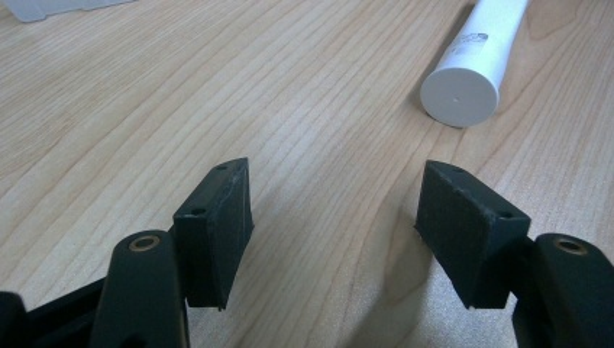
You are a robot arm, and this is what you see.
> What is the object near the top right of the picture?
a white cylindrical tube
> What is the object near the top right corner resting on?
It is resting on a light wood-grain surface.
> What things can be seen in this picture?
white tube, grey plastic object, wooden surface, black gripper fingers
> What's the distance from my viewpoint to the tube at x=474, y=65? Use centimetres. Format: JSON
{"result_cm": 10.7}
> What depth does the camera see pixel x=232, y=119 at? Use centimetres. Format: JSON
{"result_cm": 12.9}
